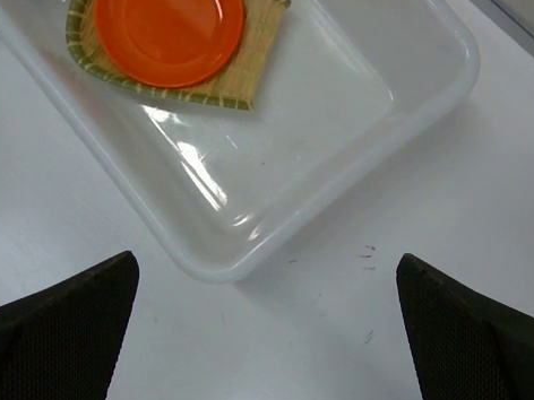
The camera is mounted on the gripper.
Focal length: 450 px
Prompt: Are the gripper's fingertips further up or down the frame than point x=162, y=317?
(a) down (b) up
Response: b

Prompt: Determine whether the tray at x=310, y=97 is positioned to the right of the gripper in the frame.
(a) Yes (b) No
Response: a

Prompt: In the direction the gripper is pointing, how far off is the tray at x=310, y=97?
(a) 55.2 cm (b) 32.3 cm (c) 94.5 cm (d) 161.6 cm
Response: b

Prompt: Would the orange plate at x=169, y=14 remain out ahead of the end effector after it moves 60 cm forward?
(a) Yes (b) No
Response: b

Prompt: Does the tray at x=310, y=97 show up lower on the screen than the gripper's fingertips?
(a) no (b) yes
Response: a

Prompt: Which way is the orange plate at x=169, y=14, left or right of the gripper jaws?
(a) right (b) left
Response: b

